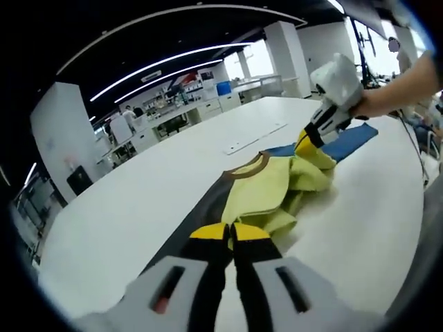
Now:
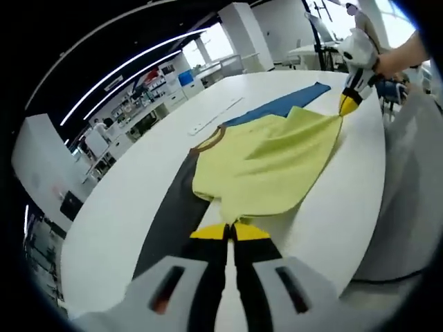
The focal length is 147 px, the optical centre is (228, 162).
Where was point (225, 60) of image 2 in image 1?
[265, 78]
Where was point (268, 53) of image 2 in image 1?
[307, 80]
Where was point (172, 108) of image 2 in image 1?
[206, 116]
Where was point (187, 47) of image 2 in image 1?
[229, 58]
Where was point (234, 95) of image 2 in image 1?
[277, 118]
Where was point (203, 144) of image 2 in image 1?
[240, 170]
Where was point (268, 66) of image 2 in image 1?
[306, 93]
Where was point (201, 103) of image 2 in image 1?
[240, 119]
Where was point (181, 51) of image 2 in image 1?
[222, 60]
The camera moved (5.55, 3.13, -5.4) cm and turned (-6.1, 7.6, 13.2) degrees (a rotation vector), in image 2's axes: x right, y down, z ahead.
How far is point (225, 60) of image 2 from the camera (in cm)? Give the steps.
Match in image 1: (265, 78)
Lens distortion: too large to triangulate
Estimated depth ≈ 238.6 cm
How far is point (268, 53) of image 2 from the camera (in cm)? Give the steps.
Match in image 1: (307, 80)
Lens distortion: too large to triangulate
Estimated depth ≈ 363.7 cm
